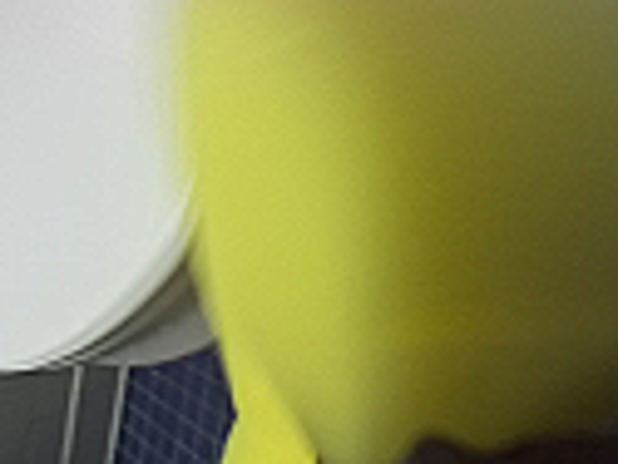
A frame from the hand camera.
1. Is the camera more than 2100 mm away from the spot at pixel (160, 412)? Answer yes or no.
no
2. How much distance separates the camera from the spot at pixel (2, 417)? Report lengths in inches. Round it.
About 32 in from the camera.
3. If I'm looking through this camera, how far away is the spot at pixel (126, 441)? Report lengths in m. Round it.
Roughly 0.92 m from the viewpoint.
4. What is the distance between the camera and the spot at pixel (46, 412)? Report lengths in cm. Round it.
It's about 87 cm away.
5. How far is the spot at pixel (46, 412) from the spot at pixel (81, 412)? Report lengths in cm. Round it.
Looks like 7 cm.
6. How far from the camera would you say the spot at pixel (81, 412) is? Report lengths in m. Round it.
About 0.92 m.
